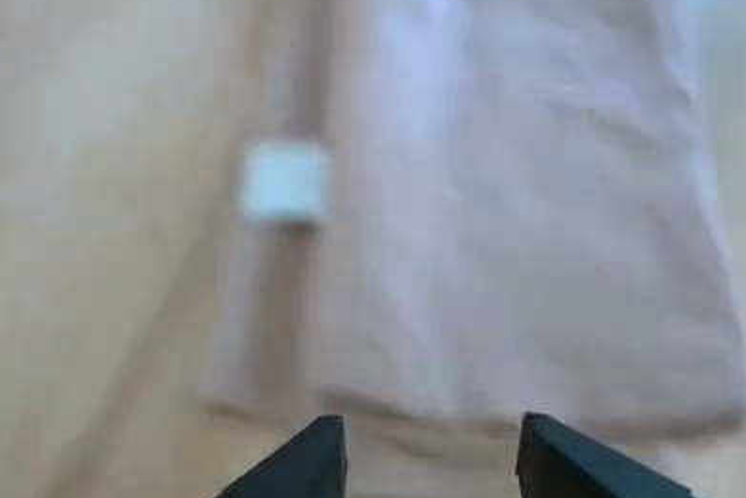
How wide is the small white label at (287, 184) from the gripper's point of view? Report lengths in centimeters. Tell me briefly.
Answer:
My estimate is 2.5 cm.
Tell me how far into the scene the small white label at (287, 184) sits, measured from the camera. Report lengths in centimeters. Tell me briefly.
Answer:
Somewhere near 18.5 cm.
